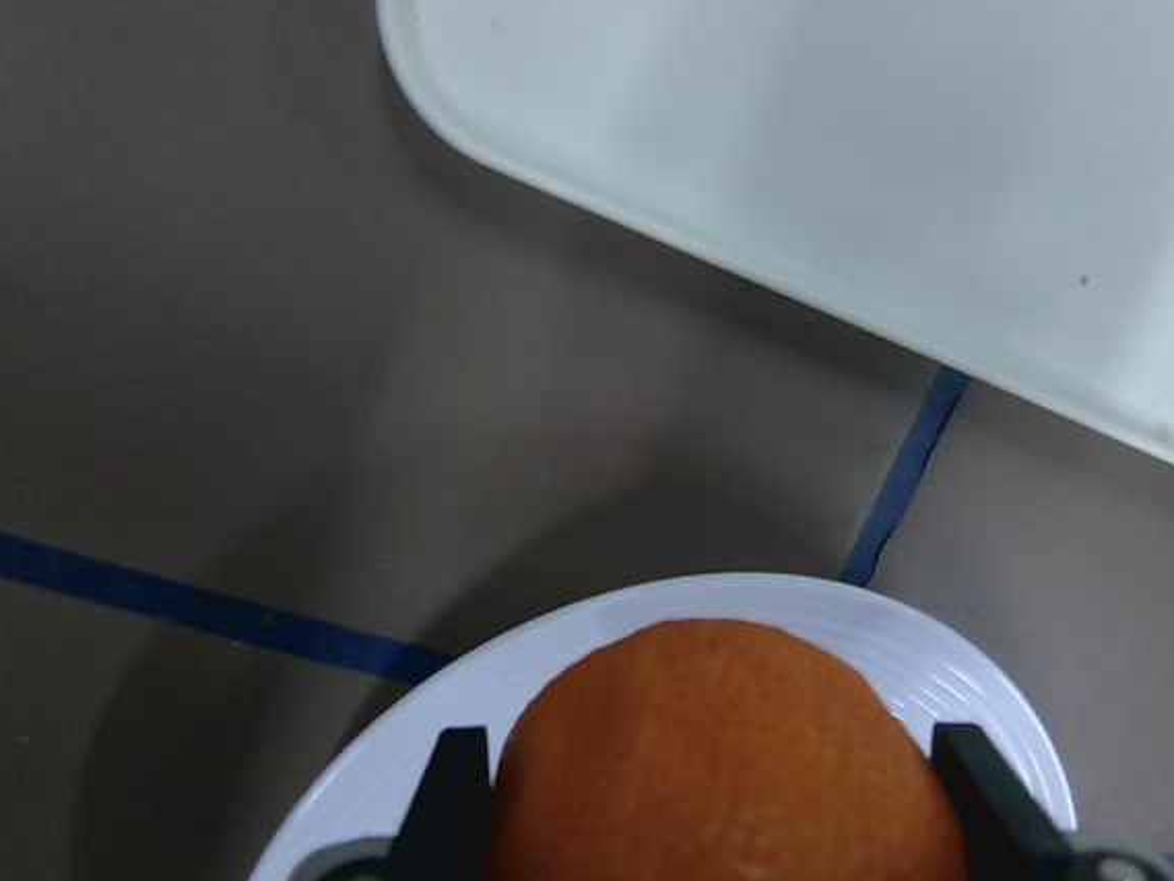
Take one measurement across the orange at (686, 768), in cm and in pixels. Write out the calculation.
Actual size ~ 6.3 cm
Endpoints: (500, 768), (931, 768)
Apparent size = 931 - 500 = 431 px
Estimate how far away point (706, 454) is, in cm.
23.6
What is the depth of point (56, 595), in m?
0.206
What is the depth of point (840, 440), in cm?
24.5
